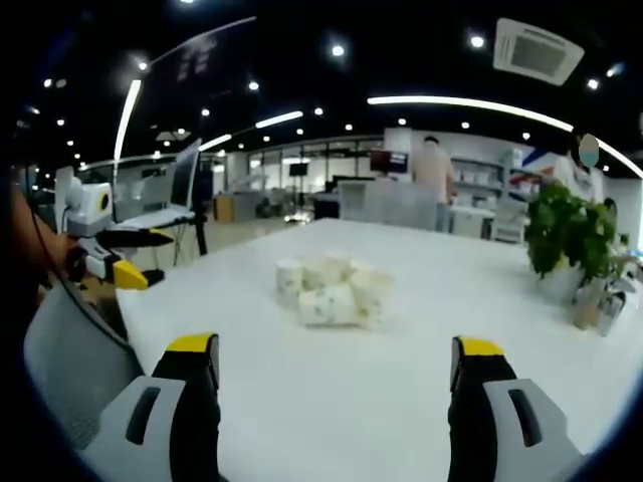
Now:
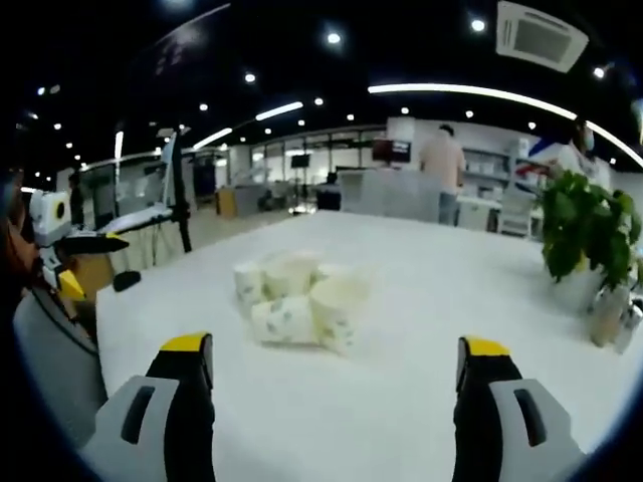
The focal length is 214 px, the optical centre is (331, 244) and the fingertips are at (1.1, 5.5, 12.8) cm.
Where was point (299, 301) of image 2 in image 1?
[340, 289]
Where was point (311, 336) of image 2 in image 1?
[351, 317]
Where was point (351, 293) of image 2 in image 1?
[381, 280]
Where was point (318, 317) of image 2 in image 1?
[357, 300]
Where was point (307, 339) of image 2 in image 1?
[347, 320]
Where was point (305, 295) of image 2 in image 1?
[344, 284]
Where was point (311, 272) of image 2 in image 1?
[343, 267]
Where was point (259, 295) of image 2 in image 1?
[299, 287]
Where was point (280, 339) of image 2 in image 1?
[324, 321]
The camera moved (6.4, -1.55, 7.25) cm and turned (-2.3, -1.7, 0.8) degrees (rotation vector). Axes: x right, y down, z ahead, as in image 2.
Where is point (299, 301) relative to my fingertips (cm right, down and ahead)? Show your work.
Same point in image 1: (340, 289)
Lens distortion: small
Corrected for the turn = (340, 289) rotated by (2.3, 1.7, -0.8) degrees = (347, 280)
Shift in x = 347 - 299 = 48 px
Pixels from centre = 347 - 331 = 16 px
Depth = (focal length × move right - pixels from centre × move ahead) / shift = (214 × 6.4 - 16 × 7.25) / 48 = (1369.6 - 116) / 48 = 1253.6 / 48 = 26.1 cm
Right of the camera ≈ -3.9 cm
Down from the camera ≈ 7.2 cm
Offset = (right, down, depth) - fingertips = (-3.9, 7.2, 26.1) - (1.1, 5.5, 12.8) = (-5.0, 1.7, 13.3) cm
Between the fingers? no
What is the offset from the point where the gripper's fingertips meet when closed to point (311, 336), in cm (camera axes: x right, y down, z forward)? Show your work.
Same point in image 1: (351, 317)
Lens distortion: small
Corrected for the turn = (351, 317) rotated by (2.3, 1.7, -0.8) degrees = (358, 307)
Shift in x = 358 - 311 = 47 px
Pixels from centre = 358 - 331 = 27 px
Depth = (focal length × move right - pixels from centre × move ahead) / shift = (214 × 6.4 - 27 × 7.25) / 47 = (1369.6 - 195.75) / 47 = 1173.85 / 47 = 25.0 cm
Right of the camera ≈ -2.4 cm
Down from the camera ≈ 11.6 cm
Offset = (right, down, depth) - fingertips = (-2.4, 11.6, 25.0) - (1.1, 5.5, 12.8) = (-3.5, 6.1, 12.2) cm
Between the fingers? no
